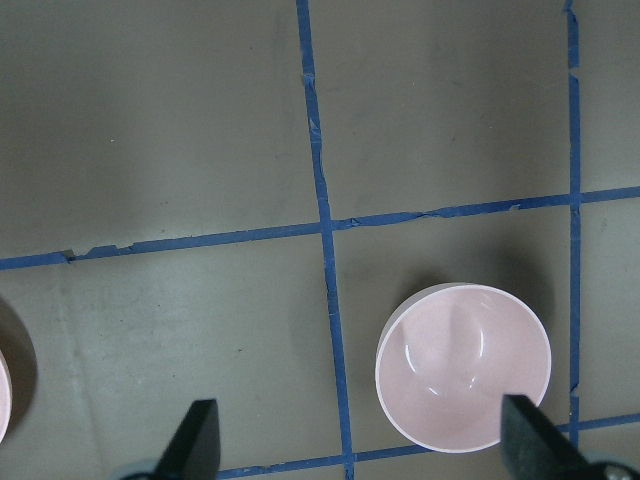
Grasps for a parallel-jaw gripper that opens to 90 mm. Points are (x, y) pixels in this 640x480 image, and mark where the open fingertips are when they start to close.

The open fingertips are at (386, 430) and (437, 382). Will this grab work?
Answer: Yes

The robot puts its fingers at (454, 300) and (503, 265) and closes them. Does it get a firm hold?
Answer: No

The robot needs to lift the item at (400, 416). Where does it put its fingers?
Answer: [[407, 281], [419, 309]]

